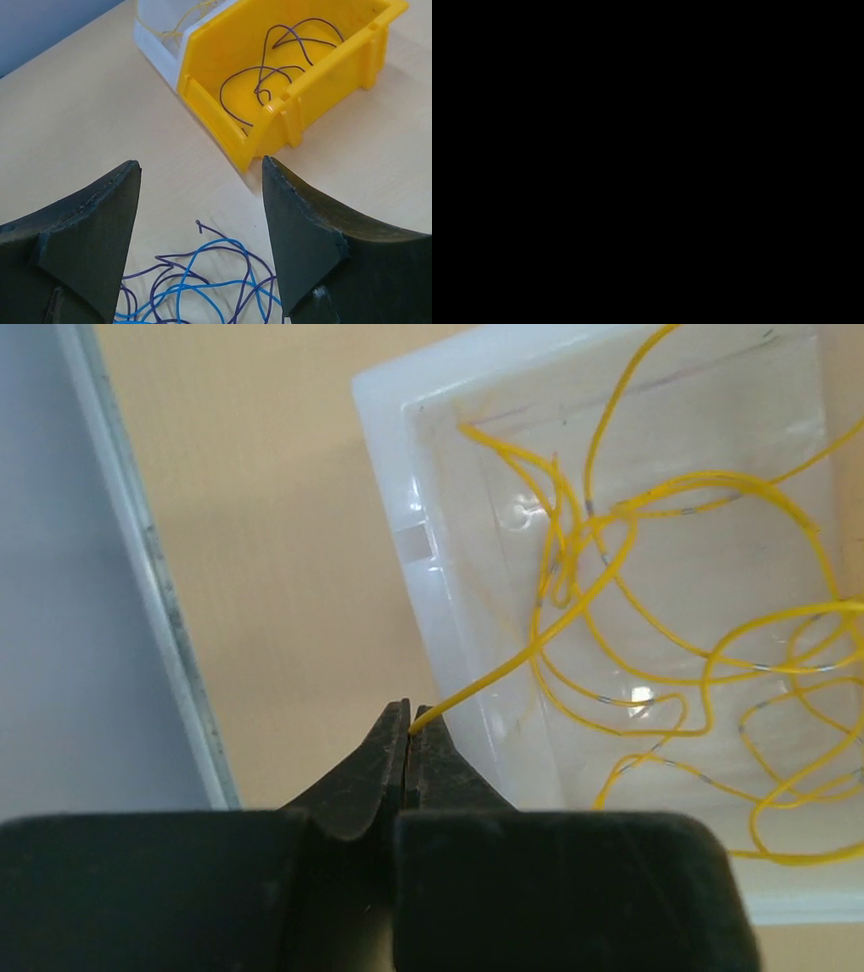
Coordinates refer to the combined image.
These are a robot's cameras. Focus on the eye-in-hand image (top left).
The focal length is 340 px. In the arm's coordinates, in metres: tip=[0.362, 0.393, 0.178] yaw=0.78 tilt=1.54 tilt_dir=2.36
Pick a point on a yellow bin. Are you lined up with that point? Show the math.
Yellow bin: at (278, 129)
Spot straight below the gripper: (261, 258)
Gap right in the image ≈ 0.031 m
Gap up in the image ≈ 0.087 m
Image right, in the arm's axes = (cos(yaw), sin(yaw)) = (cos(0.78), sin(0.78)) = (0.711, 0.703)
Image up, in the arm's axes = (-sin(yaw), cos(yaw)) = (-0.703, 0.711)
Move = gap right × image right + gap up × image up = 0.031 × (0.711, 0.703) + 0.087 × (-0.703, 0.711) = (-0.039, 0.084) m
Target = tip + move = (0.362, 0.393) + (-0.039, 0.084) = (0.323, 0.477) m
Length of the move = √((-0.039)² + 0.084²) = 0.093 m
Lined up (within 0.02 m)? 0.093 ≥ 0.02, so no
